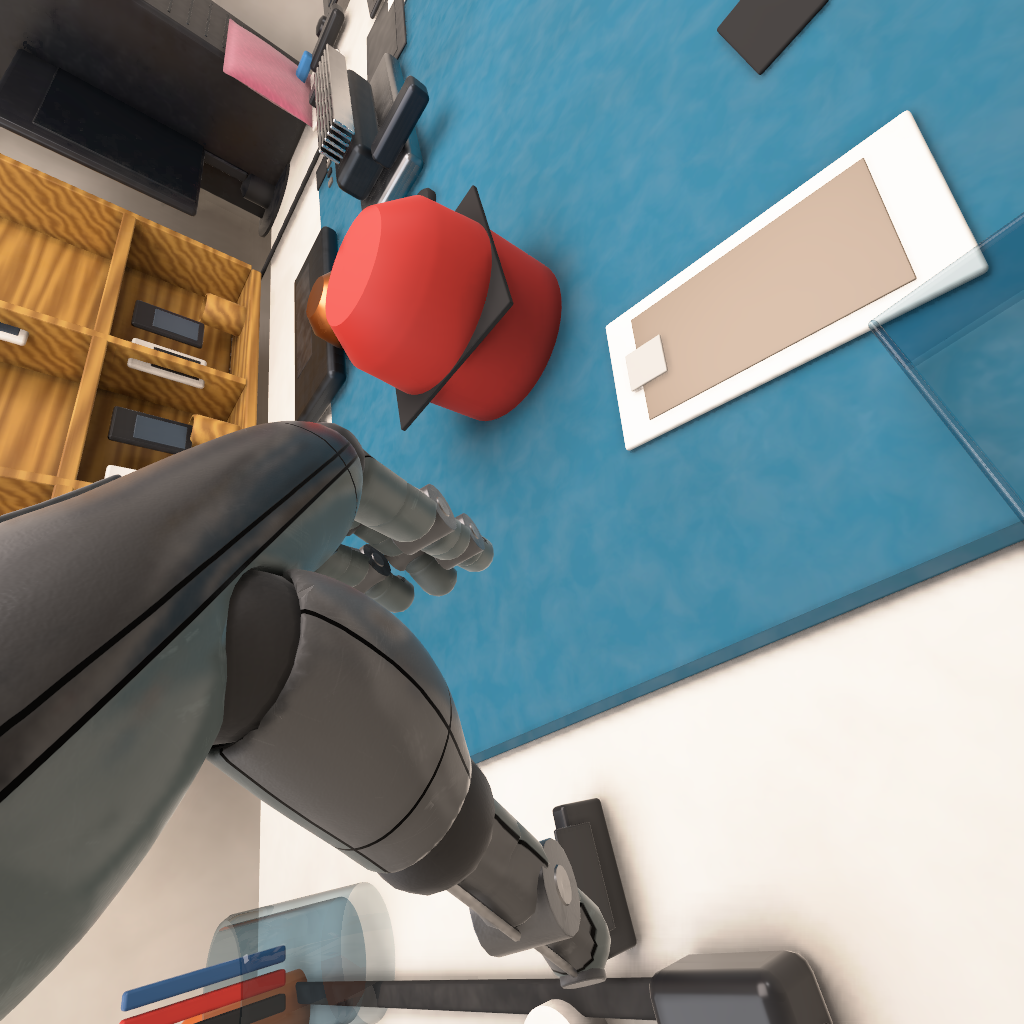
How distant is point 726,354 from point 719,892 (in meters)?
0.499

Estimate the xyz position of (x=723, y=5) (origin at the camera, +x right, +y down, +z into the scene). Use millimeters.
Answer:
(255, -610, 669)

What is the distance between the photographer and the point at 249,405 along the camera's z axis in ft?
6.260

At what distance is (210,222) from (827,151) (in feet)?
10.041

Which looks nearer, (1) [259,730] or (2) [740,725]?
(1) [259,730]

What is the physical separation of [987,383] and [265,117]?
2.757 m

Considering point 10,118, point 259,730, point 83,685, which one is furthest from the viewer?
point 10,118

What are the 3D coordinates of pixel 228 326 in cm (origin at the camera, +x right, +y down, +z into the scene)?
(-110.3, -72.2, 216.1)

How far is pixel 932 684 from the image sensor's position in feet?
1.316

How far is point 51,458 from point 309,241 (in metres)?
1.064

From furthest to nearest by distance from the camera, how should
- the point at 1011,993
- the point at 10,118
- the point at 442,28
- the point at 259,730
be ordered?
1. the point at 10,118
2. the point at 442,28
3. the point at 1011,993
4. the point at 259,730

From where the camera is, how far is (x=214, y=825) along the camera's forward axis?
151.4 cm

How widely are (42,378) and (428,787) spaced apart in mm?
2235

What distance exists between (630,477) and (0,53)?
9.219 feet

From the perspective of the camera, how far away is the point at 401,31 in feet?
5.106

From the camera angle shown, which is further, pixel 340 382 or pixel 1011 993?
pixel 340 382

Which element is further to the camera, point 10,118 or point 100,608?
point 10,118

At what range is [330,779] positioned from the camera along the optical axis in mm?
85

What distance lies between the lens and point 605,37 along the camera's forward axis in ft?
2.750

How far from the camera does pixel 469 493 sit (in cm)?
88.2

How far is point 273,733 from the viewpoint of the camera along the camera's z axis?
0.080 m

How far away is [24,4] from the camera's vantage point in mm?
1860

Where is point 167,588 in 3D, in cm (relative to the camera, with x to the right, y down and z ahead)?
(-4.3, 1.0, 7.0)
